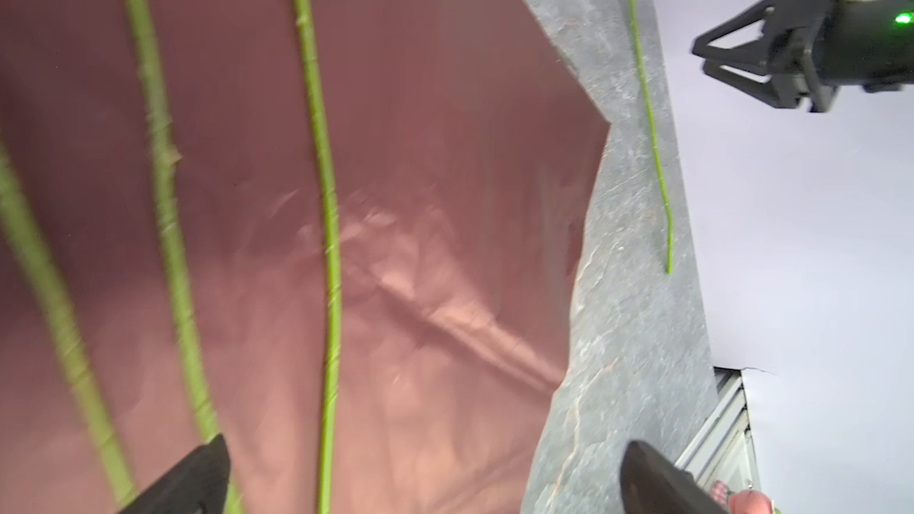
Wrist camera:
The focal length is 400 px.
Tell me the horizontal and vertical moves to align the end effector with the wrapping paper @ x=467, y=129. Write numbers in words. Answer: right: four centimetres / up: three centimetres
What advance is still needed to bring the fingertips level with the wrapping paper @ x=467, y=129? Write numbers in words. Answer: twenty-three centimetres
